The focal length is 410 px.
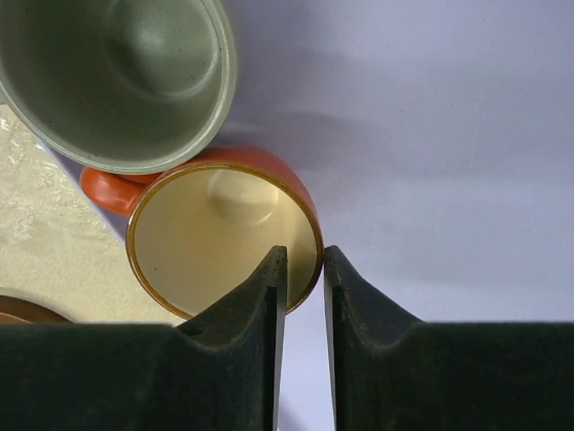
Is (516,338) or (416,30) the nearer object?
(516,338)

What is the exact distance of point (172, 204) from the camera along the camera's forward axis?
0.14 m

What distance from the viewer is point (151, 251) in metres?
0.14

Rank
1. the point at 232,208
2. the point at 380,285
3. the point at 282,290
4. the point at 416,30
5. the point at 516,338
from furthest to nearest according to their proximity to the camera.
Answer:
the point at 380,285 > the point at 232,208 > the point at 416,30 > the point at 282,290 > the point at 516,338

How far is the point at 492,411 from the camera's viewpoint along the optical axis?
0.03m

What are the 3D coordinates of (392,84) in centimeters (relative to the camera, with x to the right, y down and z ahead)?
(4.2, -5.3, 16.0)

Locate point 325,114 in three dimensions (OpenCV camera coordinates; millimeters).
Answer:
(16, -42, 166)

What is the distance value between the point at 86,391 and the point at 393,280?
187 mm

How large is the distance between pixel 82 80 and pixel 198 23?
1.73 inches

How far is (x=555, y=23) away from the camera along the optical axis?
146mm

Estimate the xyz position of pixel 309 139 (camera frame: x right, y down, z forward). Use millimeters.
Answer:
(10, -32, 171)

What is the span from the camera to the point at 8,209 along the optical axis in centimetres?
19.5

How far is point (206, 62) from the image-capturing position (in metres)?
0.15

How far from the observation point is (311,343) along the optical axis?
227 mm

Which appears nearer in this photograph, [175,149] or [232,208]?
[175,149]

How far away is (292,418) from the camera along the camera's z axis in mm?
257

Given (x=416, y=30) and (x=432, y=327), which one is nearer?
(x=432, y=327)

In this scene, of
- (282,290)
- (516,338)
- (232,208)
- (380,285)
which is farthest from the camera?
(380,285)

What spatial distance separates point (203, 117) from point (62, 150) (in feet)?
0.14

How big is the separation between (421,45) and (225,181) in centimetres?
9.5

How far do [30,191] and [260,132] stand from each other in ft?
0.36

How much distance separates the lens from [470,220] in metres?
0.19

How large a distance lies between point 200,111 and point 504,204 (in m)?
0.14
